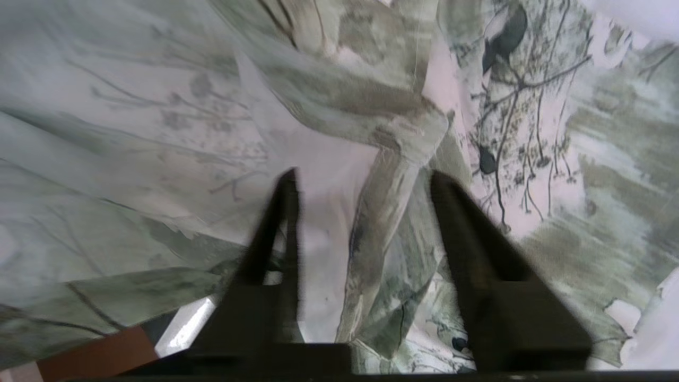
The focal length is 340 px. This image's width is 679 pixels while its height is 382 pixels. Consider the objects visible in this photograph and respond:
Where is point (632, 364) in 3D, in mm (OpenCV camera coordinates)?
(179, 106, 208)

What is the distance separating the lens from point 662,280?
201mm

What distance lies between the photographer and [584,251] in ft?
0.710

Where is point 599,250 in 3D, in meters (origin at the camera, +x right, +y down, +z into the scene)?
(0.164, 0.037, 0.214)

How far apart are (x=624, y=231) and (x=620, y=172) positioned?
0.037m

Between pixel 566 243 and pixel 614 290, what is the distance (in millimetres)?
41

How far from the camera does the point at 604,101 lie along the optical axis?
7.78 inches

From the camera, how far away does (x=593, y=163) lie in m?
0.207

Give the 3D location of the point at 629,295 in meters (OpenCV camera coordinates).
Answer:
(0.180, 0.065, 0.210)

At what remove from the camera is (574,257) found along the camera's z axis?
0.218 m

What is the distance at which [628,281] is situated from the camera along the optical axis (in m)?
0.209

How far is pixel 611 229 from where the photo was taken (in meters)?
0.210

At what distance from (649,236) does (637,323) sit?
0.054 meters

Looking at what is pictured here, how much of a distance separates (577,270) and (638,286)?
3.3 cm

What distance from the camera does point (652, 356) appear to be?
20.4 cm

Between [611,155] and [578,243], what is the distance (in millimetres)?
57

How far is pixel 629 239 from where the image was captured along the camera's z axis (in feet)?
0.678

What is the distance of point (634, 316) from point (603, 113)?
12.6 centimetres
